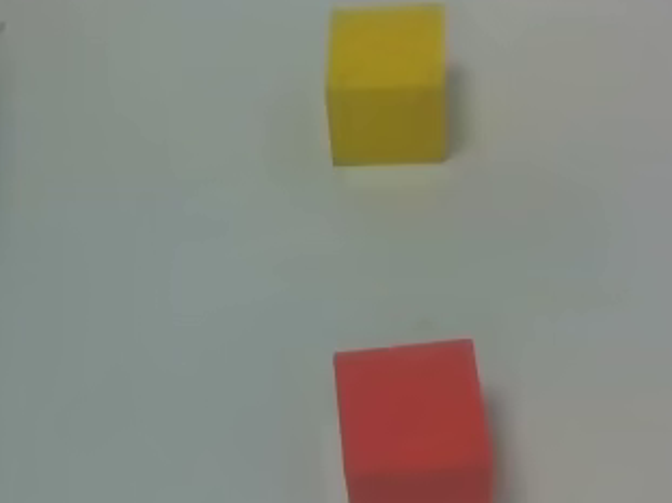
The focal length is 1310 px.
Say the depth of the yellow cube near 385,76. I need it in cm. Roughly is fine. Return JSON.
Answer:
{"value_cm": 45}
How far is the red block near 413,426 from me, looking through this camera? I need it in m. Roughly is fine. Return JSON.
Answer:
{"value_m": 0.37}
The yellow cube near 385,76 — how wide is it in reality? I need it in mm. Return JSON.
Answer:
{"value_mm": 39}
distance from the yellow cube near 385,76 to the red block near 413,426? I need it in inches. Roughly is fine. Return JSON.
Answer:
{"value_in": 5}
